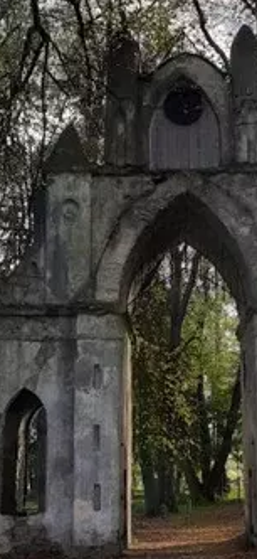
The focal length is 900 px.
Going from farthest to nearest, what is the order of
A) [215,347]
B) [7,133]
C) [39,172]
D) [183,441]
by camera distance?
[215,347], [183,441], [39,172], [7,133]

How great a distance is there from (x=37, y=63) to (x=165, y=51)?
7.01m

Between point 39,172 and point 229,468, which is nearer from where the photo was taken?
point 39,172

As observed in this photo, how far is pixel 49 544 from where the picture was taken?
17.2 meters

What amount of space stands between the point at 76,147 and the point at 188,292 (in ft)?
40.1

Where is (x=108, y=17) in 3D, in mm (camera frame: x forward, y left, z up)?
(16778, 366, 4823)

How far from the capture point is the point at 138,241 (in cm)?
1858

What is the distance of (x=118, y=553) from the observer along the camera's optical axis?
17010 millimetres

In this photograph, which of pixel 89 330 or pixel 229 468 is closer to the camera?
pixel 89 330

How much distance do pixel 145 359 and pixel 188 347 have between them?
598 cm

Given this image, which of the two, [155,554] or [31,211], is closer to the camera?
[155,554]

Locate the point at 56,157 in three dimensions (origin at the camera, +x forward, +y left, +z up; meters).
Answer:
(18.88, 1.49, 2.53)

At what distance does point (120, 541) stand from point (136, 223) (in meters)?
6.25

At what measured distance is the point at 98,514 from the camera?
17136mm

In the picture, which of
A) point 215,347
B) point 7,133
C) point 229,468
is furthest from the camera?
point 229,468

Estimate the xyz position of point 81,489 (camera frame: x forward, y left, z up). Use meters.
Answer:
(17.19, 0.89, -3.97)

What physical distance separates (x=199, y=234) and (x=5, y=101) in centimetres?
651

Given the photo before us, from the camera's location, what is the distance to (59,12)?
2133 centimetres

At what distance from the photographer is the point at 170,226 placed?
1982 cm

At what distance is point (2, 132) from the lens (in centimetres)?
1572

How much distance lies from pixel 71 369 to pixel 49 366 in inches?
17.2

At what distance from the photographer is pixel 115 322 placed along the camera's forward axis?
18.0 meters

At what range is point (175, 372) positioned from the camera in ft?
87.7
